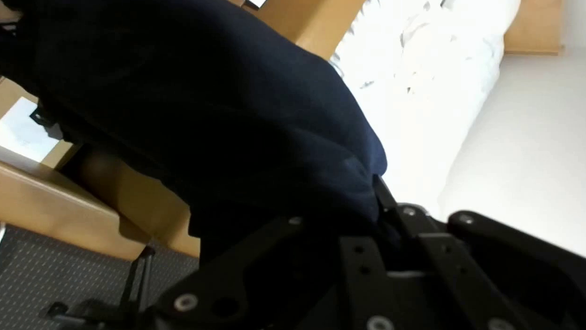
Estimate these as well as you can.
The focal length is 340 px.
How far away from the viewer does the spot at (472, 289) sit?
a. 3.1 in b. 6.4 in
a
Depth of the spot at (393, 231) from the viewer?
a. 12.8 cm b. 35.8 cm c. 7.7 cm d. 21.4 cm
a
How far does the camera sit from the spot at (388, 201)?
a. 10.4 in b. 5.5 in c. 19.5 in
b
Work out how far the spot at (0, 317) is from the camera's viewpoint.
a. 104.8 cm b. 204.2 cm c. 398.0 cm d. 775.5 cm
a
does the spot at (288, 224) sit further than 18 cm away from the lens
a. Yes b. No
b
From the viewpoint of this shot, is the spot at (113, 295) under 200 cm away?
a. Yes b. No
a
